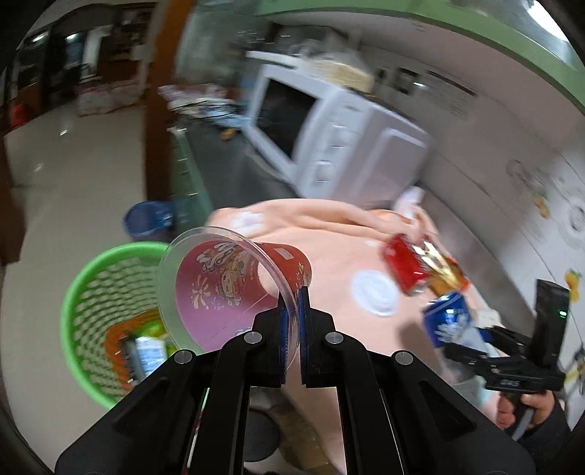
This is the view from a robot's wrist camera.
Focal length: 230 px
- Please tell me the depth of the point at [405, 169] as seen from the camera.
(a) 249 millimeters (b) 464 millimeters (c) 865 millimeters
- b
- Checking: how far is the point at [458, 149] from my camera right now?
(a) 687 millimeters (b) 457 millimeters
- b
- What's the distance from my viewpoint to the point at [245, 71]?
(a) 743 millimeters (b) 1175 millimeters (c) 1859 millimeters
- a
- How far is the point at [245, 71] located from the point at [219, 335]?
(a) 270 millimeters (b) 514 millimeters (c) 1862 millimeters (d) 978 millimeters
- d
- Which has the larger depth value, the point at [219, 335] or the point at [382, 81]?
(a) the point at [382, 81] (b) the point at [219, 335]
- a
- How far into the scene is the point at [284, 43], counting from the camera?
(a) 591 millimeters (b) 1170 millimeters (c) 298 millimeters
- a
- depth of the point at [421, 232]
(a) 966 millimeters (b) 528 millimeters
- b
